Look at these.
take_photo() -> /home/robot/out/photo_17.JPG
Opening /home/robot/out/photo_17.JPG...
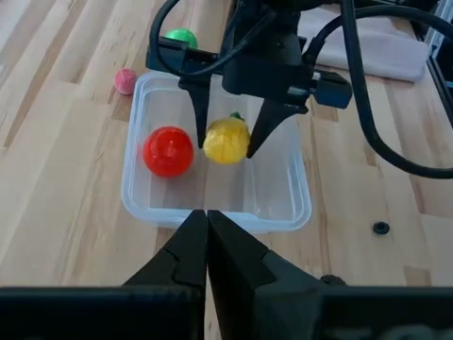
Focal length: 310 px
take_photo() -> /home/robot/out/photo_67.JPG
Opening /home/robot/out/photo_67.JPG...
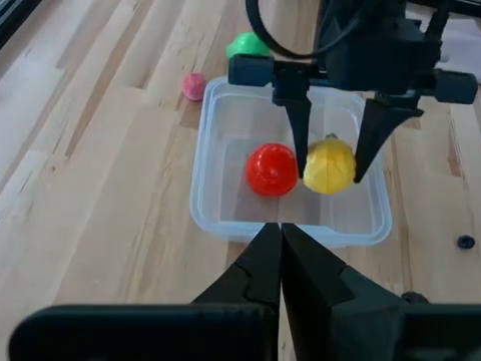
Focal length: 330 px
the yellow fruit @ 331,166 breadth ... 4.2 centimeters
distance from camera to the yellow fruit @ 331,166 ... 28.1 centimeters
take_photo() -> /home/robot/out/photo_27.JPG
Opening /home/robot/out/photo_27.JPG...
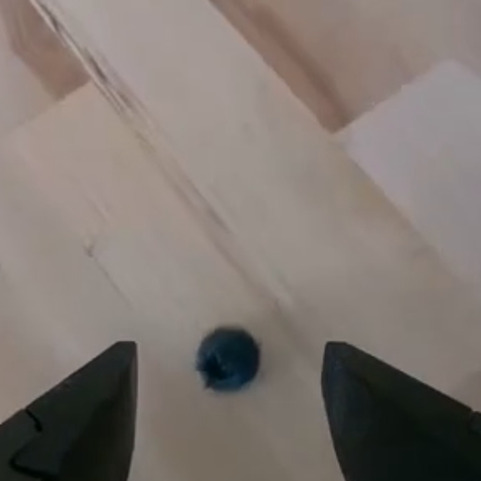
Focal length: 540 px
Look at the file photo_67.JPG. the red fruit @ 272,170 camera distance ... 33.3 centimeters
